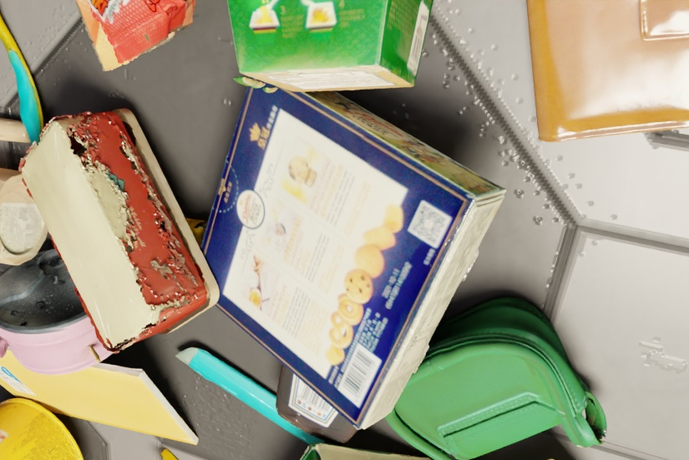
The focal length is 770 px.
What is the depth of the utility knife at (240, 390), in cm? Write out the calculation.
Opposite edges: (182, 350), (323, 441)
Real size parallel to the image plane: about 14.8 cm
Size in pixels = sqrt((323 - 182)^2 + (441 - 350)^2) = 168 px
Distance from the camera = focal length * real size / size in pixels = 770 * 14.8 / 168 = 67.8 cm
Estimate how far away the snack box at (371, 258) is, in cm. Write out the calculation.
Opposite edges: (219, 180), (447, 309)
Real size parallel to the image plane: about 17.7 cm
Size in pixels = sqrt((447 - 219)^2 + (309 - 180)^2) = 262 px
Distance from the camera = focal length * real size / size in pixels = 770 * 17.7 / 262 = 52.0 cm
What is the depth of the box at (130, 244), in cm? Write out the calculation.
Opposite edges: (64, 116), (169, 332)
Real size parallel to the image plane: about 17.9 cm
Size in pixels = sqrt((169 - 64)^2 + (332 - 116)^2) = 240 px
Distance from the camera = focal length * real size / size in pixels = 770 * 17.9 / 240 = 57.4 cm
